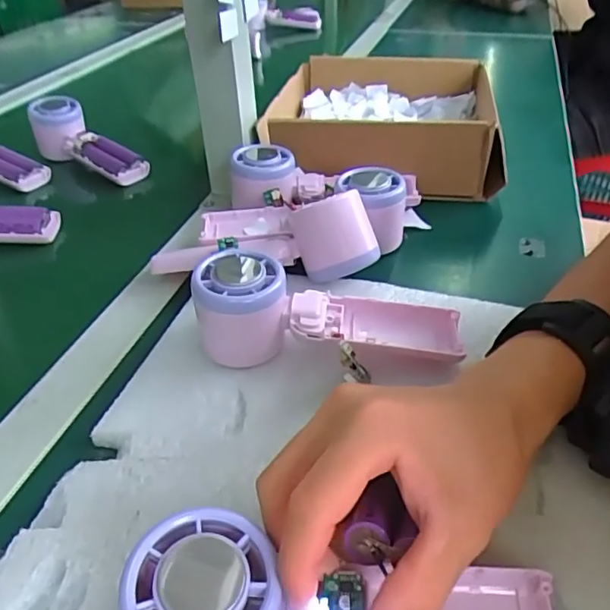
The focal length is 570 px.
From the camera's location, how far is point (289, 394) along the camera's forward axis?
329mm

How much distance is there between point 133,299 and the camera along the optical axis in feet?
1.394

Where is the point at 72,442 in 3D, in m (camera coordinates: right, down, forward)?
(-0.130, 0.077, 0.316)

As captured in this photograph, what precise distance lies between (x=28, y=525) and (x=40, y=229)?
11.45 inches

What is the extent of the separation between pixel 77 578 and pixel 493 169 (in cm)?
44.3

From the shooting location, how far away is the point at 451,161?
1.722ft

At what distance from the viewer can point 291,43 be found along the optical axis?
110.9cm

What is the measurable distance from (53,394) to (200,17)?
30.3cm

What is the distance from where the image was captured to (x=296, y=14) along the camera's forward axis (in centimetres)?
106.0

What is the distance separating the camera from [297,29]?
3.551ft

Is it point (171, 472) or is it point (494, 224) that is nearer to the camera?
point (171, 472)

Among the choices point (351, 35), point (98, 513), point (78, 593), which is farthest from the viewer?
point (351, 35)

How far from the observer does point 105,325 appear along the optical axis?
396mm

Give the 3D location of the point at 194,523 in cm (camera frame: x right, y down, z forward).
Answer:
(-4.2, 8.2, 21.3)

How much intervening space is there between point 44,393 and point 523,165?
489mm

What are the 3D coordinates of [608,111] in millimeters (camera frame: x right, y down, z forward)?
(681, -434, 1269)

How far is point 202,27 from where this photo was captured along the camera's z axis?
1.467 feet

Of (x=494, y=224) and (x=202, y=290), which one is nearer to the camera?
(x=202, y=290)

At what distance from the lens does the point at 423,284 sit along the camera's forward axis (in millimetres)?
499

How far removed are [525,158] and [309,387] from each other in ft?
1.297

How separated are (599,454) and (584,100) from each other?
122.2cm

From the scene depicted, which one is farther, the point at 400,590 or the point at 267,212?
the point at 267,212

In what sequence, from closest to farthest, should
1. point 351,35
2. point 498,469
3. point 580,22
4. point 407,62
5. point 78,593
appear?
point 498,469
point 78,593
point 407,62
point 580,22
point 351,35
